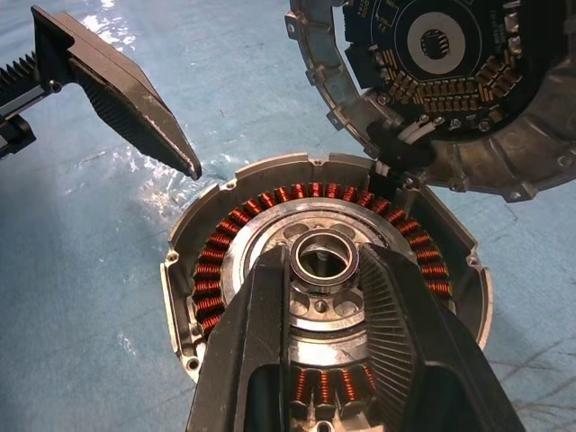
[request] Say the depth of the open lid at pixel <450, 81>.
[reply] 90 mm
[request] From where this photo was taken, how far away is the spot at <16, 228>?
[reply] 159 mm
[request] How far back from the lens is the spot at <93, 333>?
[reply] 127 mm
[request] How far into the scene is the spot at <525, 148>, counting from the camera?
[reply] 84 mm
